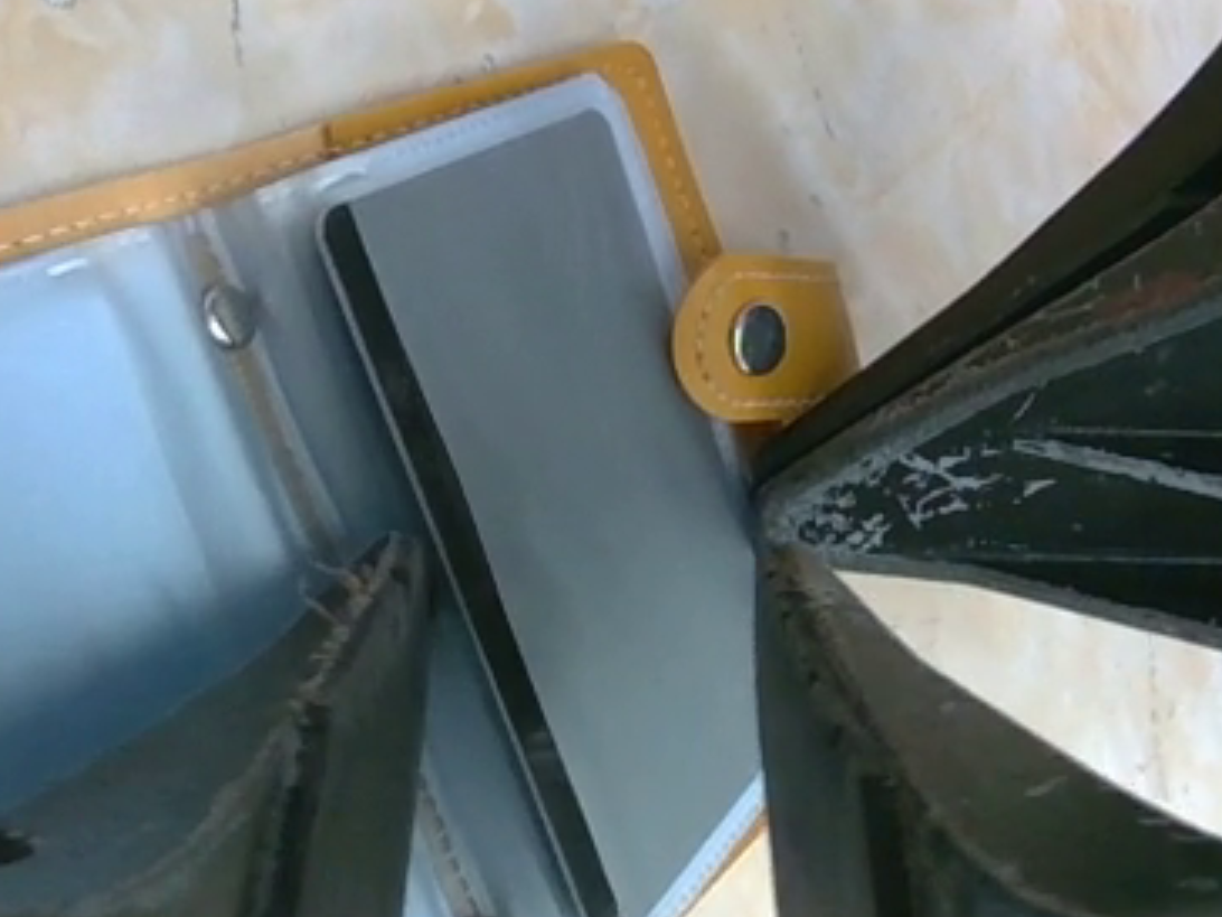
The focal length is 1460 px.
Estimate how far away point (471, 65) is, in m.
0.182
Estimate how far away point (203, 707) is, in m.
0.098
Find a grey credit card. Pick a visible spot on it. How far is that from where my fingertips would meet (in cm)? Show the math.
Where the fingertips would meet: pixel (591, 572), depth ≈ 14.9 cm
Grey credit card: pixel (491, 267), depth ≈ 17.1 cm
Forward = object depth - fingertip depth = 17.1 - 14.9 = 2.2 cm
Right of the fingertips ≈ -1.2 cm
Down from the fingertips ≈ -3.3 cm
Straight-line distance = sqrt(forward^2 + right^2 + down^2) = sqrt(2.2^2 + (-1.2)^2 + (-3.3)^2) = 4.1 cm
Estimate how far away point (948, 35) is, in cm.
26.9
